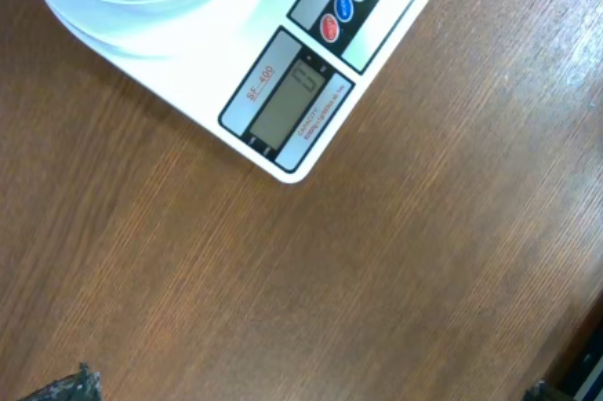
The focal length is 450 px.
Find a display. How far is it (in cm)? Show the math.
Pixel: (302, 84)
Opposite edges: (262, 140), (312, 69)
Apparent size = √((312 - 262)² + (140 - 69)²) = 87 px
True size ≈ 5.2 cm
Distance from the camera = focal length × true size / apparent size = 450 × 5.2 / 87 = 26.9 cm
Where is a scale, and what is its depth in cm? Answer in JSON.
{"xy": [262, 64], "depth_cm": 26.3}
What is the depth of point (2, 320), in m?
0.29
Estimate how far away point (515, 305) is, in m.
0.31
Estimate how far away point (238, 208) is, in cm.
29.2
